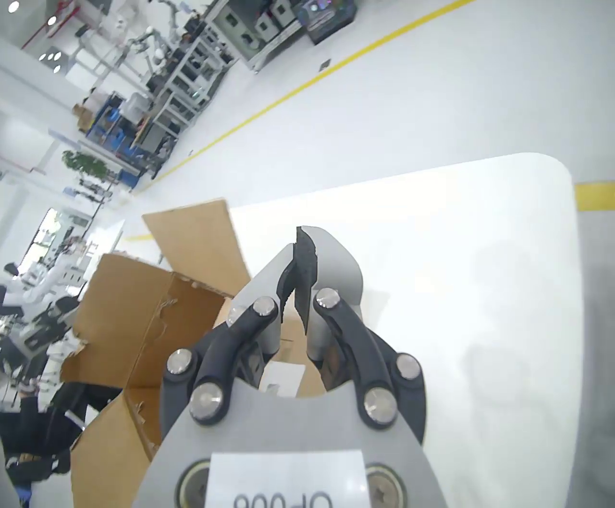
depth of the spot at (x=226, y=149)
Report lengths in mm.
Roughly 2771 mm from the viewpoint.
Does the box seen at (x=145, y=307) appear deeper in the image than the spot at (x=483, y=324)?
Yes
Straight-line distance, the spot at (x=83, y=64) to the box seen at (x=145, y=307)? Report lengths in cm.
Around 670.5 cm.
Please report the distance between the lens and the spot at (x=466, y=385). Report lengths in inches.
The camera is 9.0 in from the spot at (x=466, y=385).
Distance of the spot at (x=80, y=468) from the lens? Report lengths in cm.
30.1 cm or so.
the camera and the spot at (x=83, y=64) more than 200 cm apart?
Yes
